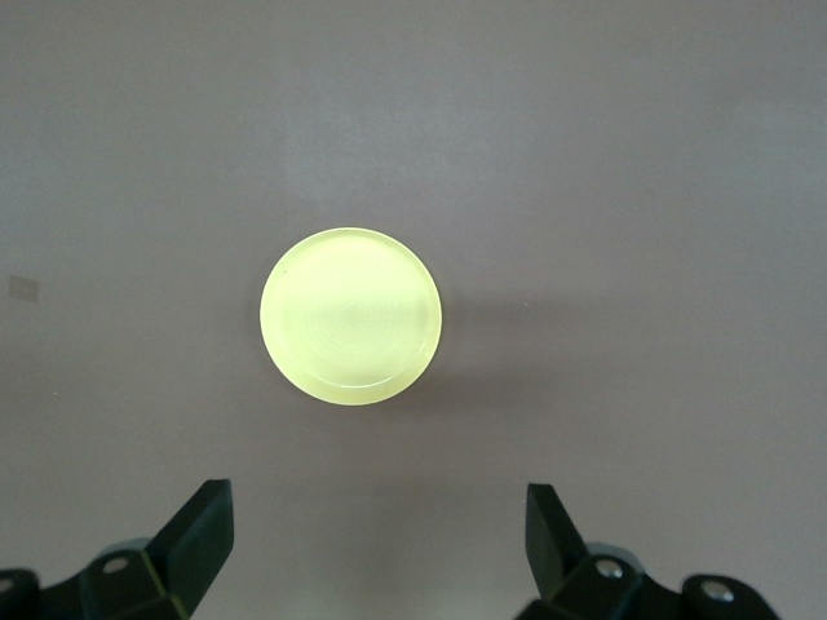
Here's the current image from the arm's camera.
Prompt: How wide must the gripper open to fit around the yellow plate? Roughly is fine. Say it as you would aloud.
Response: nineteen centimetres

